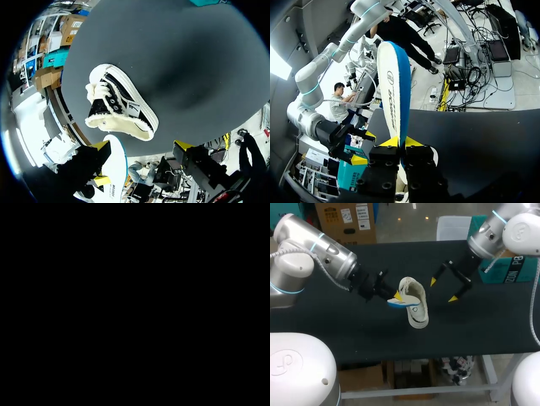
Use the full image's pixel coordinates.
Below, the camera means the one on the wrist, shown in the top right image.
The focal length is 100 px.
Q1. Where along the depth axis is point column 447, row 139, counting from the camera in centimetres?
A1. Approximately 23.3 centimetres.

Q2. Range to point column 430, row 22 in centimetres?
A2. Approximately 243.2 centimetres.

Q3. Find the distance between point column 482, row 126 and the camera. In centimetres, please.
A3. Approximately 16.9 centimetres.

Q4. Let me know the depth of point column 460, row 53. In centimetres, please.
A4. Approximately 83.5 centimetres.

Q5. What depth would a depth sensor at the camera report for point column 447, row 66 in centimetres?
A5. Approximately 93.6 centimetres.

Q6. Which is at a greater distance from the camera, point column 441, row 108 or point column 340, row 110?
A6. Point column 340, row 110.

Q7. Roughly how far is point column 447, row 139 from point column 430, row 22 in the actual scene in centimetres?
A7. Approximately 365.6 centimetres.

